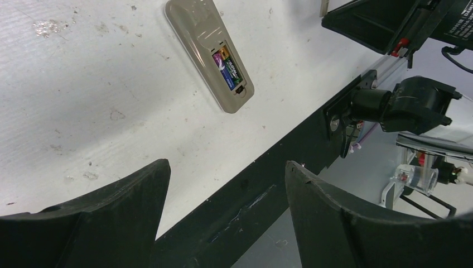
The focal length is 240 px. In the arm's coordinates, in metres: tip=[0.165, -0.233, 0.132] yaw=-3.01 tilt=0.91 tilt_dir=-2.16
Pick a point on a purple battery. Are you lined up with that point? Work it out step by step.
Purple battery: pixel (217, 58)
Where the gripper would land if lowered vertically: (151, 129)
Offset right in the image ≈ 0.067 m
Offset up in the image ≈ 0.070 m
Image right, in the arm's axes = (cos(yaw), sin(yaw)) = (cos(-3.01), sin(-3.01)) = (-0.991, -0.131)
Image up, in the arm's axes = (-sin(yaw), cos(yaw)) = (0.131, -0.991)
Move = offset right × image right + offset up × image up = 0.067 × (-0.991, -0.131) + 0.070 × (0.131, -0.991) = (-0.057, -0.078) m
New position = tip + move = (0.165, -0.233) + (-0.057, -0.078) = (0.108, -0.311) m
Length of the move = √((-0.057)² + (-0.078)²) = 0.097 m
Lined up (within 0.02 m)? 0.097 ≥ 0.02, so no
